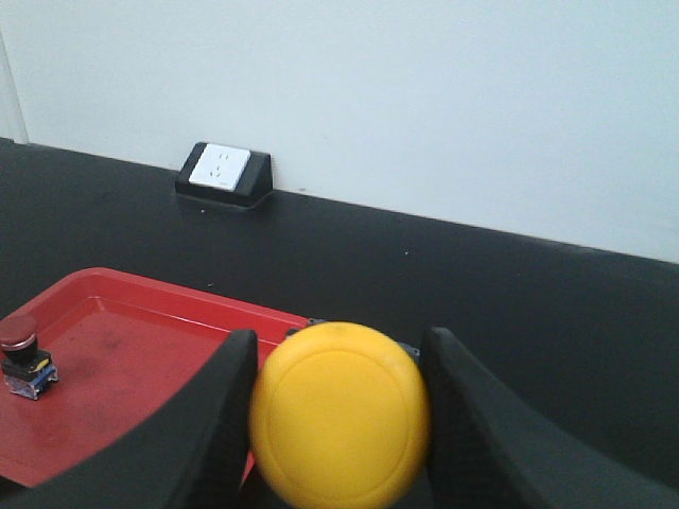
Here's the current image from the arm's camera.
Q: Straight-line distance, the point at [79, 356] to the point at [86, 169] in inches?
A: Roughly 21.9 inches.
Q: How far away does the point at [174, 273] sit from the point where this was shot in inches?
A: Roughly 28.2 inches.
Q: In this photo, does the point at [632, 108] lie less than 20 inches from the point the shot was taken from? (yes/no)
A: No.
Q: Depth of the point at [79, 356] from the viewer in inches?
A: Roughly 22.3 inches.
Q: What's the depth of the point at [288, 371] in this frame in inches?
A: Roughly 3.9 inches.
